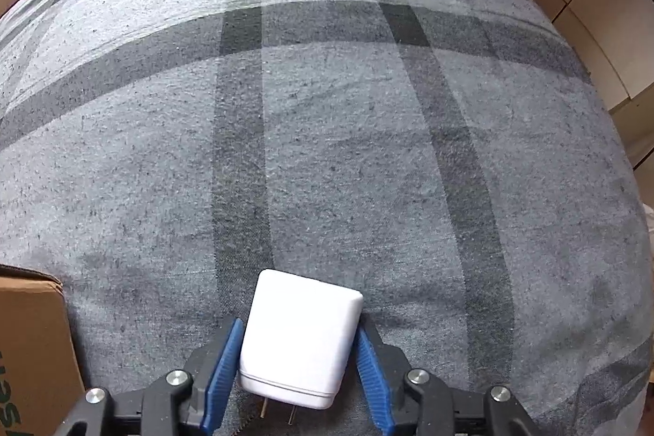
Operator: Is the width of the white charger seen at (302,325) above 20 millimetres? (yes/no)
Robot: yes
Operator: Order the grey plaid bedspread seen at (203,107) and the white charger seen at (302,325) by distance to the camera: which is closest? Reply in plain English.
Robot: In the depth comparison of the grey plaid bedspread seen at (203,107) and the white charger seen at (302,325), the closer one is the white charger.
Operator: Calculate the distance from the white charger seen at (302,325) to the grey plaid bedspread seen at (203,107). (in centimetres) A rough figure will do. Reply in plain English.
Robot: Between the white charger seen at (302,325) and the grey plaid bedspread seen at (203,107), the distance is 13 centimetres.
